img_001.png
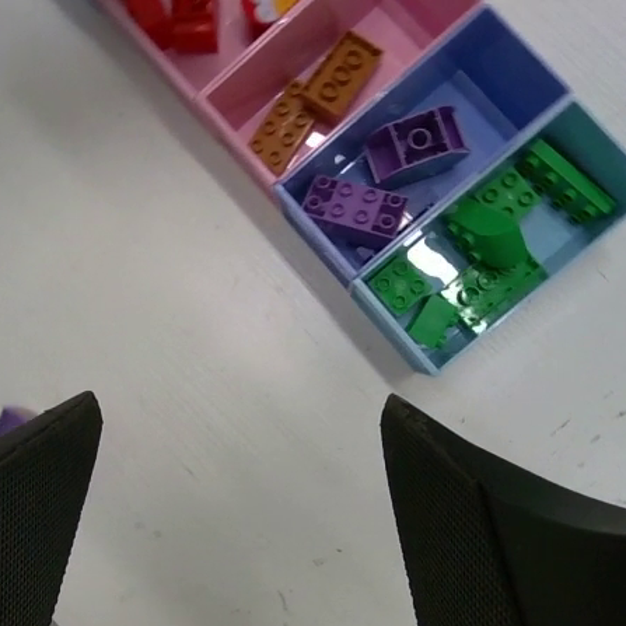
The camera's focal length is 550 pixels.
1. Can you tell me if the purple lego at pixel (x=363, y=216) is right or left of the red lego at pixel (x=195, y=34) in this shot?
right
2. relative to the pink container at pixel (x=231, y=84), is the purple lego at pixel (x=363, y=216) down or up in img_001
down
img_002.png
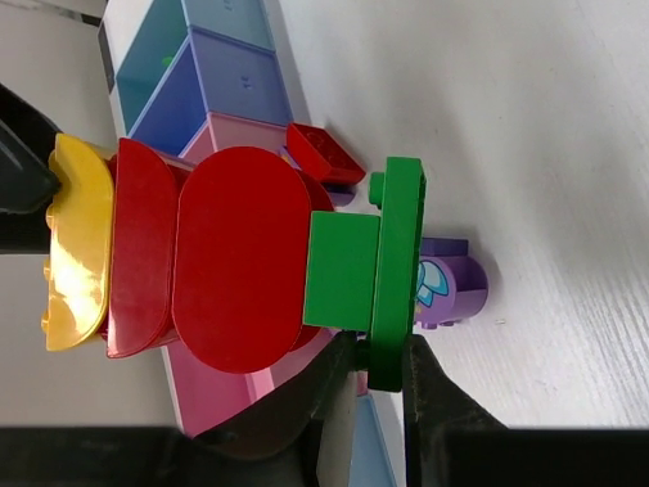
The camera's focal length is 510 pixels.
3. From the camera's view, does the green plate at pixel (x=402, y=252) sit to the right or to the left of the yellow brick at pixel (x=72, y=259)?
right
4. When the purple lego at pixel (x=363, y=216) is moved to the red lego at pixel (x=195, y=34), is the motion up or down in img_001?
up
